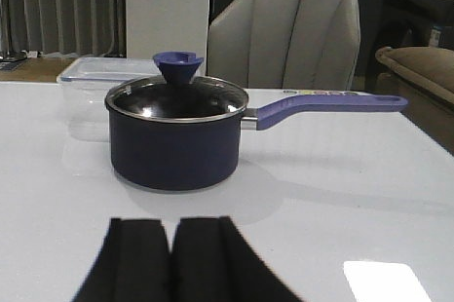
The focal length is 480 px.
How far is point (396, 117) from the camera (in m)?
0.801
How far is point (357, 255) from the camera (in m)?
0.446
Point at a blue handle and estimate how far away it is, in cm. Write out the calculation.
Position in the image: (274, 113)
Edge pixels: (257, 115), (397, 96)
Apparent size = sqrt((397 - 257)**2 + (115 - 96)**2) = 141 px
True size ~ 15.8 cm
Distance from the camera = focal length * true size / apparent size = 480 * 15.8 / 141 = 53.8 cm
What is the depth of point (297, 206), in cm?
52.7
